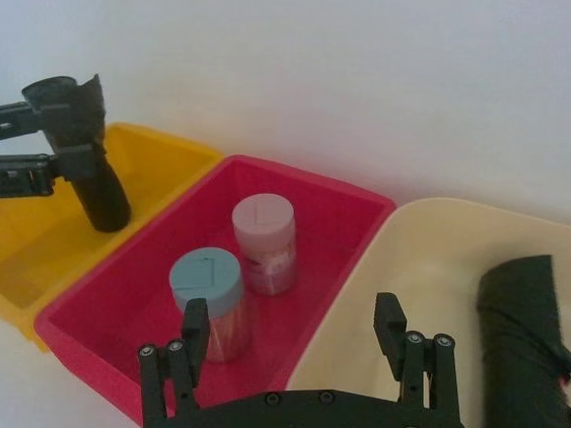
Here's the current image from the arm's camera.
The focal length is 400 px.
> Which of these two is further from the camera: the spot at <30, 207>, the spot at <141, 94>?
Measured from the camera, the farther of the spot at <30, 207> and the spot at <141, 94> is the spot at <141, 94>.
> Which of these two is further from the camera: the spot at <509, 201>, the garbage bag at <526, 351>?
Measured from the camera, the farther of the spot at <509, 201> and the garbage bag at <526, 351> is the spot at <509, 201>.
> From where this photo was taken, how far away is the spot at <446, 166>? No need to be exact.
The distance between the camera and the spot at <446, 166> comes out to 14 inches.
